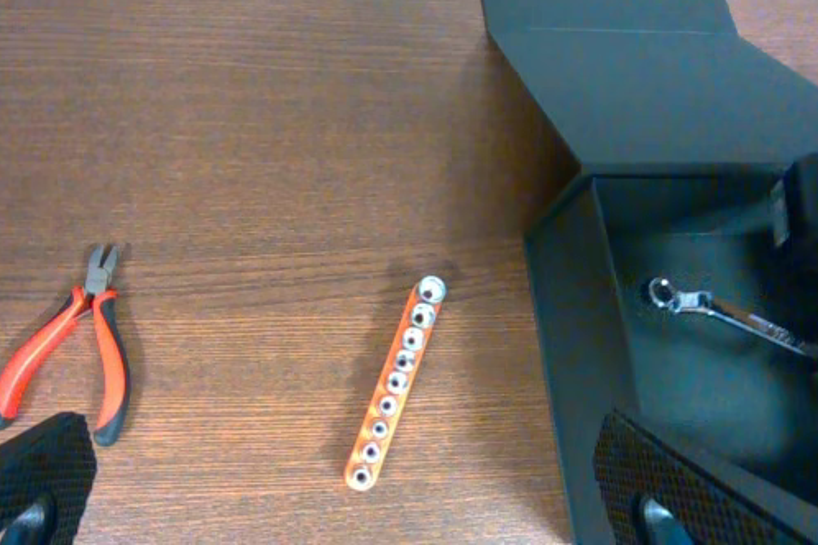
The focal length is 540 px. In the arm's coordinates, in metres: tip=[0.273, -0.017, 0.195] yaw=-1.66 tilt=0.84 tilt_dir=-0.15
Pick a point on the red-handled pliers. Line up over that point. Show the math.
Red-handled pliers: pixel (92, 297)
Where the gripper would land: (322, 454)
Error right in the image ≈ -0.131 m
Error up in the image ≈ 0.081 m
Image right, in the arm's axes = (cos(yaw), sin(yaw)) = (cos(-1.66), sin(-1.66)) = (-0.089, -0.996)
Image up, in the arm's axes = (-sin(yaw), cos(yaw)) = (0.996, -0.089)
Move = error right * image right + error up * image up = -0.131 * (-0.089, -0.996) + 0.081 * (0.996, -0.089) = (0.092, 0.123) m
Target = tip + move = (0.273, -0.017) + (0.092, 0.123) = (0.365, 0.106) m
Length of the move = sqrt(0.092^2 + 0.123^2) = 0.154 m
Already lined up (within 0.02 m)? 0.154 >= 0.02, so no
